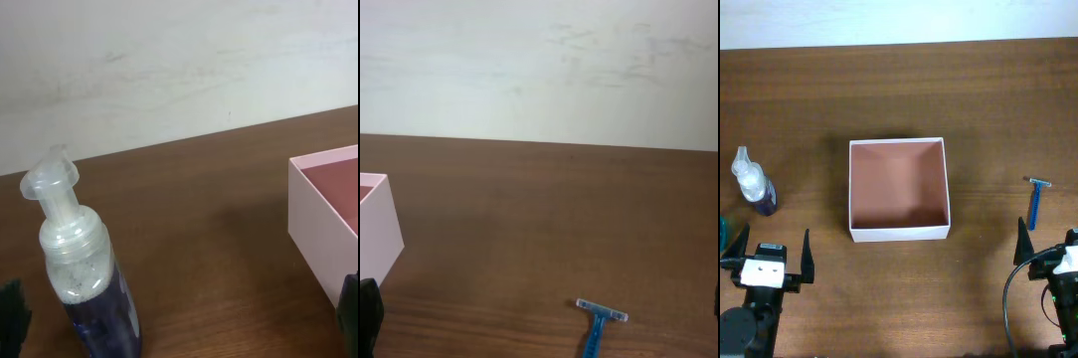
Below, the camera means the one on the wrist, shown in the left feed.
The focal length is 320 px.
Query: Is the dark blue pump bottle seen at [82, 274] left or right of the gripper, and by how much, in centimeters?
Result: 6.4 centimeters left
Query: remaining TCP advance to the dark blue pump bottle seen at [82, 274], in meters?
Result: approx. 0.084 meters
